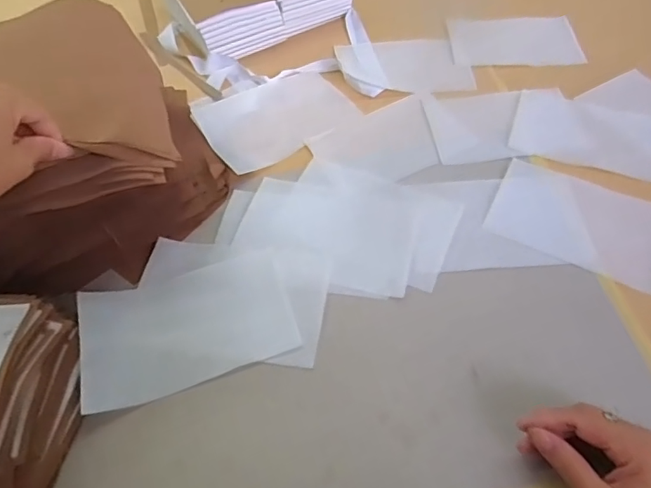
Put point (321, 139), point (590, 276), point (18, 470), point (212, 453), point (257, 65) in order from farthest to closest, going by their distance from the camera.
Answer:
point (257, 65) → point (321, 139) → point (590, 276) → point (212, 453) → point (18, 470)

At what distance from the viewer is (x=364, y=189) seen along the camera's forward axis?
547 mm

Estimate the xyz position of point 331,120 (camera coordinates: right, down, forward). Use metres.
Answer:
(0.009, -0.154, 0.613)

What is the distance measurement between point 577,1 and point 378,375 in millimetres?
671

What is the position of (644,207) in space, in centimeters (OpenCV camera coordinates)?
(32.6, -3.8, 48.8)

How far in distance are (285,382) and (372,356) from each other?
0.08 meters

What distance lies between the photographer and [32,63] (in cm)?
48.4

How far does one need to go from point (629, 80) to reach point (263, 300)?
1.657ft

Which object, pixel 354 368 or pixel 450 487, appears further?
pixel 354 368

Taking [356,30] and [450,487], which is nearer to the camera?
[450,487]

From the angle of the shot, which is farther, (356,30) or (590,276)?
(356,30)

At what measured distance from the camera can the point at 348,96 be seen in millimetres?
627

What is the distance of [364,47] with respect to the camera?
67.1 cm

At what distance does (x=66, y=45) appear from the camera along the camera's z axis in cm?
49.7

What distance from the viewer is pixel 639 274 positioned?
47.6cm

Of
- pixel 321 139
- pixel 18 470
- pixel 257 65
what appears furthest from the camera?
pixel 257 65

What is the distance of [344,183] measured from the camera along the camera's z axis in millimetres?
553

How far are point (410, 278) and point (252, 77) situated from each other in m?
0.34

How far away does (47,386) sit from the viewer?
0.41 metres

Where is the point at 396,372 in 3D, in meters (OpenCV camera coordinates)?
(0.062, 0.107, 0.436)

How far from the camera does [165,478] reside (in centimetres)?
41.4

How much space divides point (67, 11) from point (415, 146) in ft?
1.29

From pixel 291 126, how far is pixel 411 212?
195 mm
